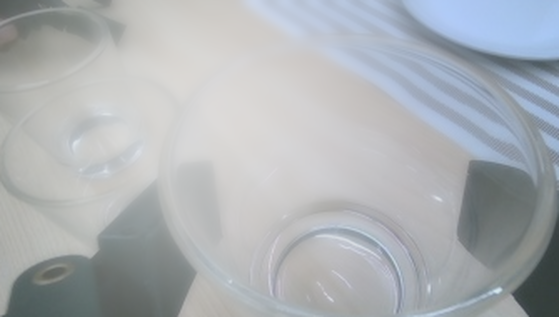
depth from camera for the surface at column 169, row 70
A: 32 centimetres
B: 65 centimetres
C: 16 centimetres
A

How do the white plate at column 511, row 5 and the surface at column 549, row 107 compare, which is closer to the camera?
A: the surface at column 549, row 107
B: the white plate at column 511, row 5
A

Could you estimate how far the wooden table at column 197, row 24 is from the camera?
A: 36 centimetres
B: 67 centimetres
A

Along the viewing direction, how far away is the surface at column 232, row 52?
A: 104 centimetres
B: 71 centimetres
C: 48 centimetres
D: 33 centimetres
D

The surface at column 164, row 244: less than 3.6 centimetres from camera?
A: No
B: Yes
A

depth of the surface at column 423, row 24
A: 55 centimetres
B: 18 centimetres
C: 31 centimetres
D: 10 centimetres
C

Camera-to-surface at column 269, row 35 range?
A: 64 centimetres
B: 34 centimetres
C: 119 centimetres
B

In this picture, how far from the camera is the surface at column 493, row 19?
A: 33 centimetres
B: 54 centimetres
A

